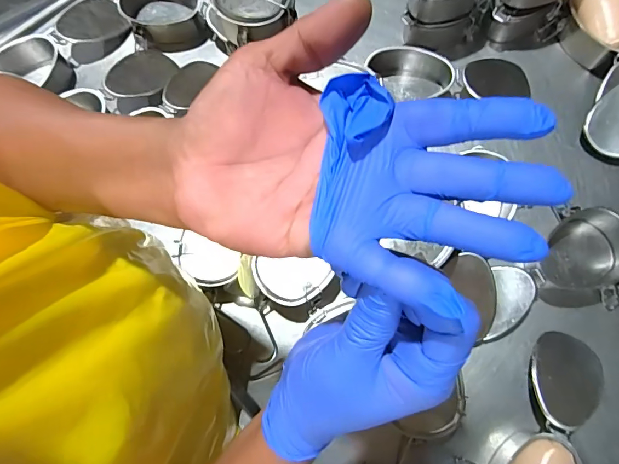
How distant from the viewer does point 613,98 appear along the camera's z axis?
0.702 m

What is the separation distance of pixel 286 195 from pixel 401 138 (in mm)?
65

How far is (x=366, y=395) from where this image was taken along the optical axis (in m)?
0.211

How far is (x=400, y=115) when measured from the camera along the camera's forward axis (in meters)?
0.199

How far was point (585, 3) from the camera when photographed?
2.362 feet

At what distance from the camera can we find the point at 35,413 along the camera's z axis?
20.1cm

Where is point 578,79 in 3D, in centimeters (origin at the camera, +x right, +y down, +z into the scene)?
(53.0, -30.1, 77.7)

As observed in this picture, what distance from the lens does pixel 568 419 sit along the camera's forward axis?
58.7cm

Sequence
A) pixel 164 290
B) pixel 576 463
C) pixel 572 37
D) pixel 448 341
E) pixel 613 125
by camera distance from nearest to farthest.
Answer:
pixel 448 341
pixel 164 290
pixel 576 463
pixel 613 125
pixel 572 37

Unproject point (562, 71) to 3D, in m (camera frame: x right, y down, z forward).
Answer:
(0.500, -0.317, 0.781)

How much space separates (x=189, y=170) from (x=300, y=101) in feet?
0.228

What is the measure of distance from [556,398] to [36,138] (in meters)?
0.721

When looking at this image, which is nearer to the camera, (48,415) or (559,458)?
(48,415)

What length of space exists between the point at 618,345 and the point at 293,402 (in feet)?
2.206

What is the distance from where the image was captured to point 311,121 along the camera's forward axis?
211mm

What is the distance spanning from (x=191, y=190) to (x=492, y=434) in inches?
25.00

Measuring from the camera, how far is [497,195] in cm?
18.7

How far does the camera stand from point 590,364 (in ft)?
1.977

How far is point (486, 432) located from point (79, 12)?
1077mm

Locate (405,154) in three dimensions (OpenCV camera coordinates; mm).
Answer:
(48, -39, 200)

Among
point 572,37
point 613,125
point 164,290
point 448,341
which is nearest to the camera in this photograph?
point 448,341

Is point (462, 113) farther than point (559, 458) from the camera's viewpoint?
No

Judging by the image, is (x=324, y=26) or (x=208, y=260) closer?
(x=324, y=26)
